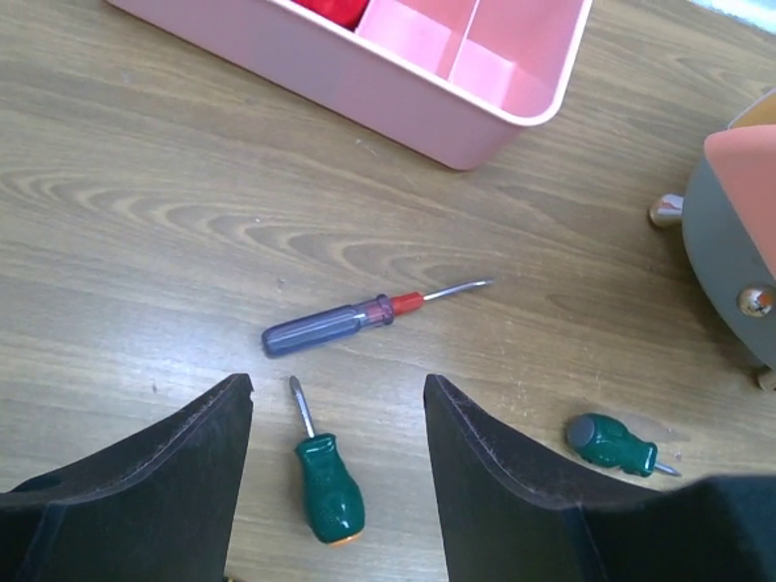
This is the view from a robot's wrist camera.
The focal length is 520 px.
Which is safer from a crop that removes the bottom part of the photo, the green stubby screwdriver at column 601, row 441 or the blue-handled screwdriver at column 320, row 329?
The blue-handled screwdriver.
Facing the lens head-on, would the green stubby screwdriver at column 601, row 441 be off to your right or left?
Left.
If the aim is to nudge the blue-handled screwdriver at column 320, row 329 so it ends up further from the green stubby screwdriver at column 601, row 441, should the gripper contact the blue-handled screwdriver at column 320, row 329 on its right or left side from the camera's perspective?
Right.
